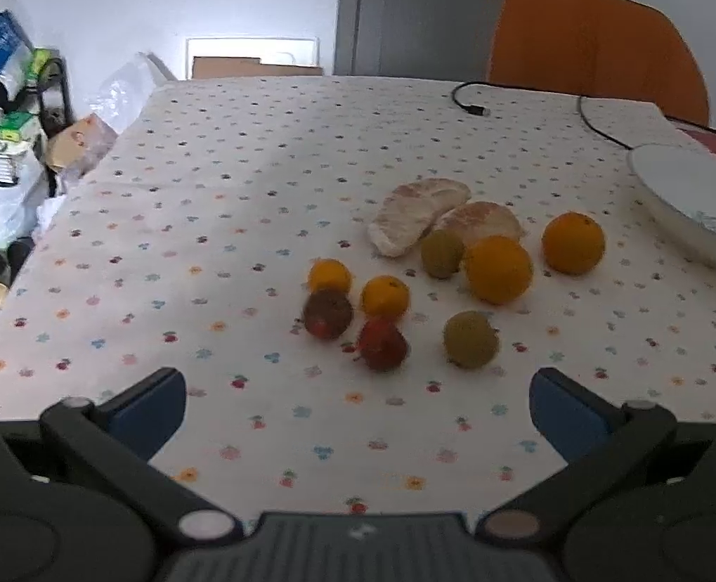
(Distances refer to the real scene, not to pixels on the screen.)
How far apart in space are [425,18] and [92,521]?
1.878 m

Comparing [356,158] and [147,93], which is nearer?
[356,158]

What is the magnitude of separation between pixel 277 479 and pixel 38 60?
1840 mm

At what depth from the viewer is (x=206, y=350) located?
249mm

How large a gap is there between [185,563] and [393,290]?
0.218m

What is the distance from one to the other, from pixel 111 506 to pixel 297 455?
152 millimetres

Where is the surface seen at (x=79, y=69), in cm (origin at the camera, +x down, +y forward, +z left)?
(-78.9, 159.4, 102.8)

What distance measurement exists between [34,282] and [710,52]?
1.492m

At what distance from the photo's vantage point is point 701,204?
1.378 feet

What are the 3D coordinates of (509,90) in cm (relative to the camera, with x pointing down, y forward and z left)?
(-26.3, 63.6, -20.1)

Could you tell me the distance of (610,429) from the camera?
3.68 inches

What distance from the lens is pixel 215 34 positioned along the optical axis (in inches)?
63.30

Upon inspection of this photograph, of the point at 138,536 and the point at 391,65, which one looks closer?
the point at 138,536

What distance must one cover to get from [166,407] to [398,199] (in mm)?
249

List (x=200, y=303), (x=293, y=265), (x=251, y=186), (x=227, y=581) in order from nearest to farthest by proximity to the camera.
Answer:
(x=227, y=581), (x=200, y=303), (x=293, y=265), (x=251, y=186)

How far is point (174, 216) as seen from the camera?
33.9 cm

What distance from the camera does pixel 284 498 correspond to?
192 mm

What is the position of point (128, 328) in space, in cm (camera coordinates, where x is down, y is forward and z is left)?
(2.1, 25.3, 11.8)

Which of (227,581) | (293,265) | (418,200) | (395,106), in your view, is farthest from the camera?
(395,106)

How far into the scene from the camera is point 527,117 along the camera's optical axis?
0.562 metres

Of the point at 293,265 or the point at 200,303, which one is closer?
the point at 200,303

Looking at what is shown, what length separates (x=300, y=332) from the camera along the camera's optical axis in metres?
0.265

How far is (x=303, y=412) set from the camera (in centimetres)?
22.6
